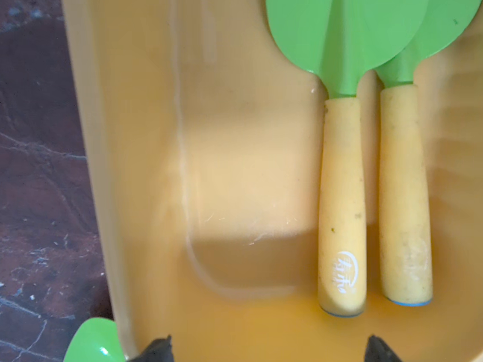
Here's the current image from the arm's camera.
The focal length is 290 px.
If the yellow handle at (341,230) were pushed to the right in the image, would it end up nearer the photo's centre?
no

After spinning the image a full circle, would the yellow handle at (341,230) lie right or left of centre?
right

